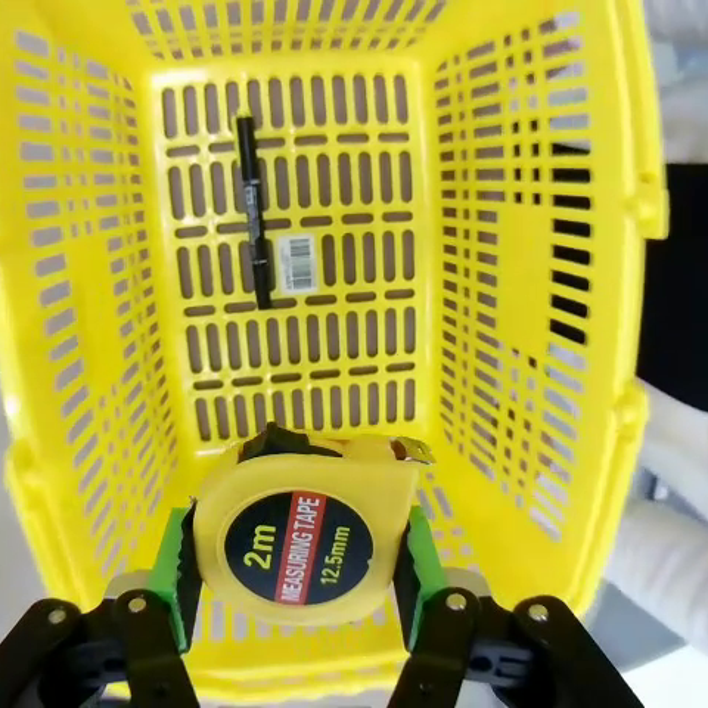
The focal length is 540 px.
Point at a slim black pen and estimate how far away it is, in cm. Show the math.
Location: (254, 214)
Opposite edges: (243, 116), (265, 308)
Size in pixels = sqrt((265 - 243)^2 + (308 - 116)^2) = 193 px
Real size: about 12.6 cm
Depth = focal length * real size / size in pixels = 540 * 12.6 / 193 = 35.3 cm
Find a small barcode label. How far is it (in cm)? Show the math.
Location: (301, 266)
Opposite edges: (295, 236), (299, 292)
Size in pixels = sqrt((299 - 295)^2 + (292 - 236)^2) = 56 px
Real size: about 3.7 cm
Depth = focal length * real size / size in pixels = 540 * 3.7 / 56 = 35.7 cm
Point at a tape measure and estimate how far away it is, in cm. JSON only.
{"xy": [298, 545], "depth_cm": 12.3}
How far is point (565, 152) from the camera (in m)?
0.21
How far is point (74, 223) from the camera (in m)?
0.22
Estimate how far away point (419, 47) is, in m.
0.29
